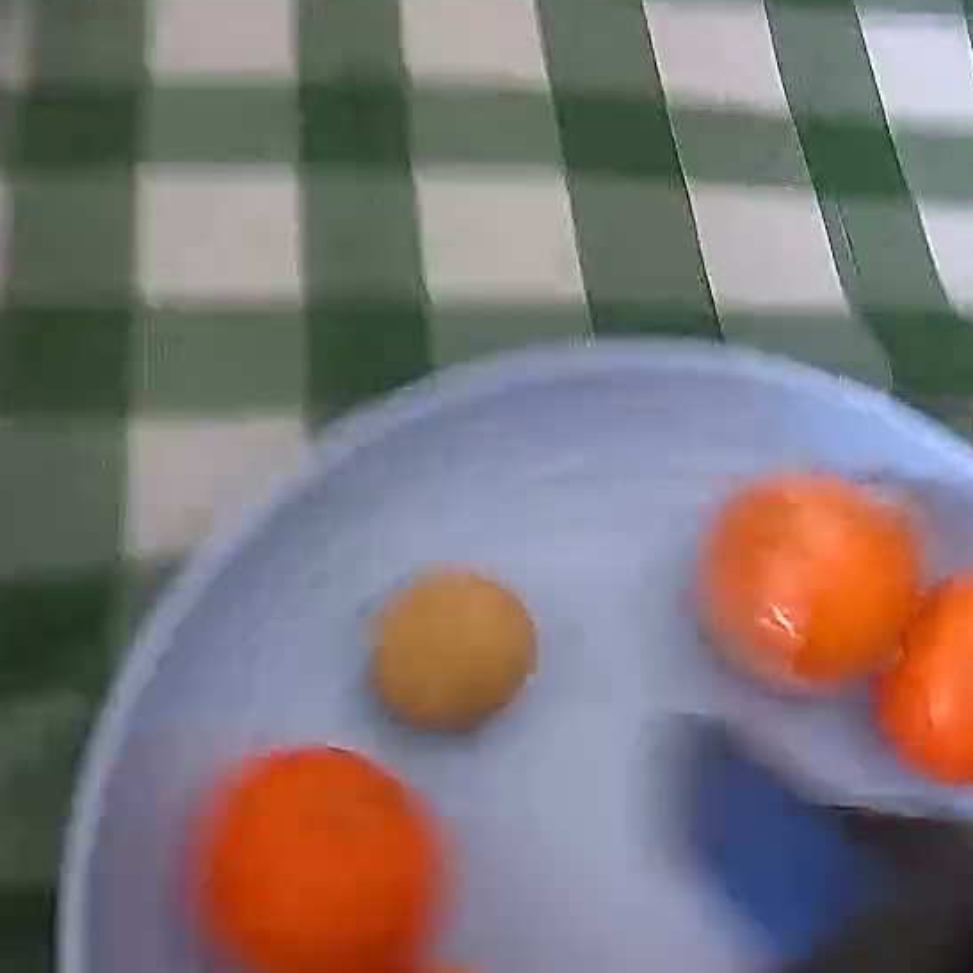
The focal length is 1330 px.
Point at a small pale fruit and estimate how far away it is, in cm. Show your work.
Position in the image: (450, 664)
Opposite edges: (390, 710), (509, 590)
Span in pixels = √((509 - 390)² + (710 - 590)²) = 169 px
Physical span ≈ 2.6 cm
Depth = focal length · physical span / span in pixels = 1330 · 2.6 / 169 = 20.5 cm
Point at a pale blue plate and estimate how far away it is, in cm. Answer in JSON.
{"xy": [570, 470], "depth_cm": 22.4}
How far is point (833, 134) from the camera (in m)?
0.286
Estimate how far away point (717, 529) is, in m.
0.208
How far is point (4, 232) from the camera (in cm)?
25.9
